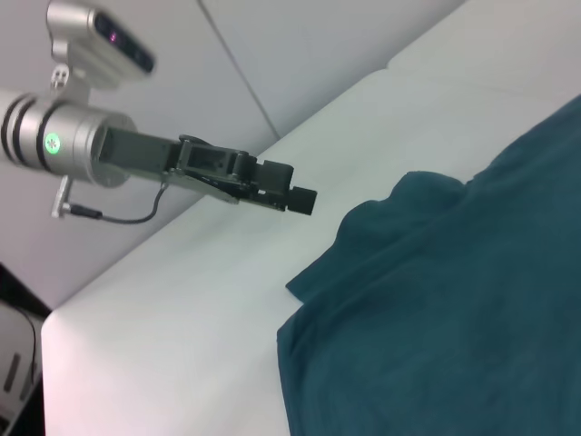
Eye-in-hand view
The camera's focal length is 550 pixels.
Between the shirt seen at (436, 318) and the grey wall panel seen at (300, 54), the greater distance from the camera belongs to the grey wall panel.
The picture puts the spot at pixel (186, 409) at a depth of 47 centimetres.
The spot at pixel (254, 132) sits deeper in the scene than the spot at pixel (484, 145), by 25 centimetres.
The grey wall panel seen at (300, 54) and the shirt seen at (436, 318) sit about 48 centimetres from each other.
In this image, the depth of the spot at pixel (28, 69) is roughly 63 centimetres.
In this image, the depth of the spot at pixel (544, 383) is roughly 33 centimetres.
